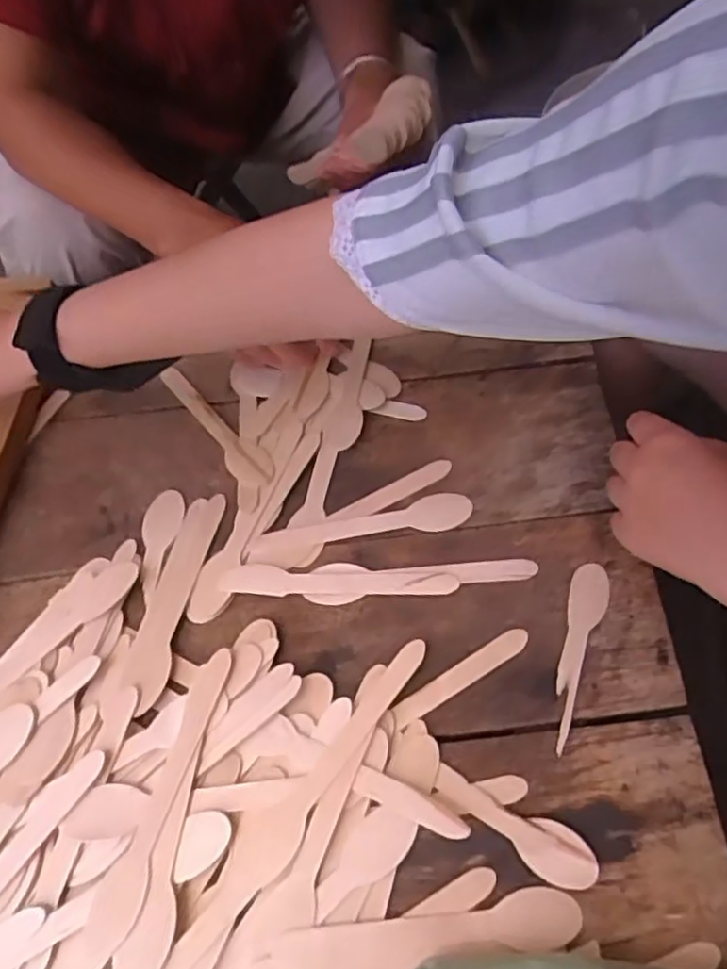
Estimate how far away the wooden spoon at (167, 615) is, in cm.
43.3
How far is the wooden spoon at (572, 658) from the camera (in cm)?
41.1
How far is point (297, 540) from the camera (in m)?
0.457
